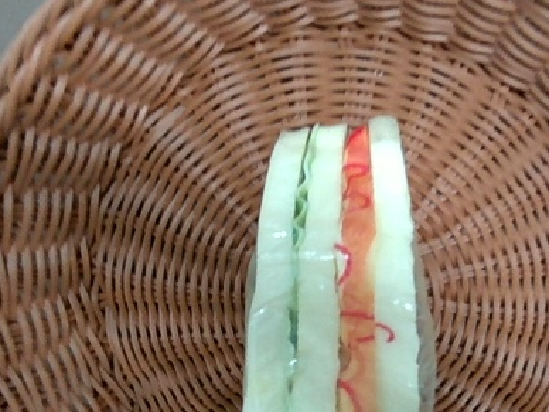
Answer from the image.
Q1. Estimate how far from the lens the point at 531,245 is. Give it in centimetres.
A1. 21.9 centimeters.

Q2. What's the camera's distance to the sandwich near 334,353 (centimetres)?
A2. 14.7 centimeters.

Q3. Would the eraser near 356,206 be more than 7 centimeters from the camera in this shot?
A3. Not found.

